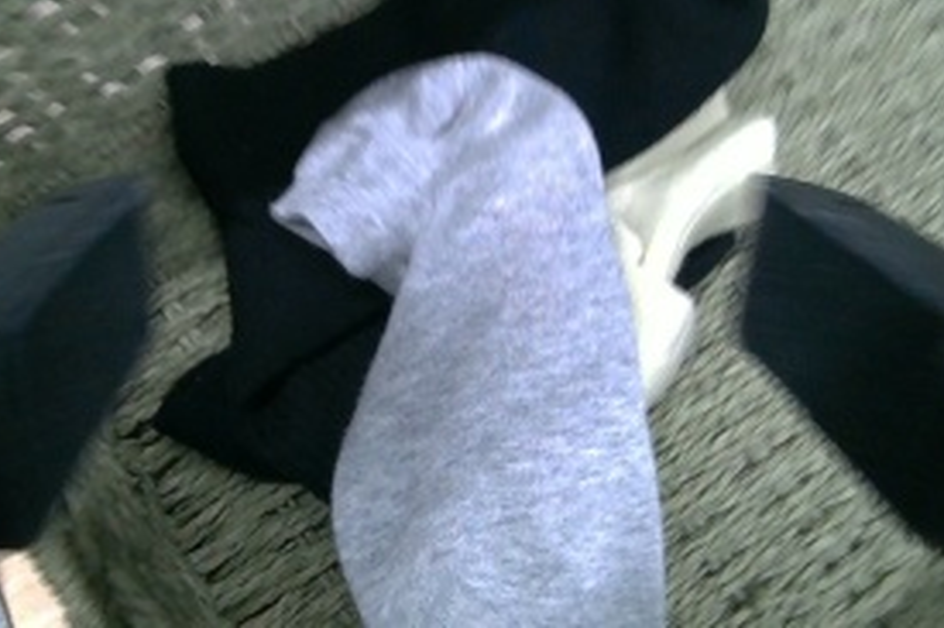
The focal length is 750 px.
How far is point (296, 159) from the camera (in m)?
0.192
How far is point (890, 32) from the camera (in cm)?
22.0
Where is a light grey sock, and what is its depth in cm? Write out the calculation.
Pixel: (496, 509)
Endpoints: (368, 377), (630, 326)
Size in pixels = √((630 - 368)² + (377 - 326)²) = 267 px
Real size ≈ 5.6 cm
Depth = focal length · real size / size in pixels = 750 · 5.6 / 267 = 15.7 cm
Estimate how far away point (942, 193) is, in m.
0.209
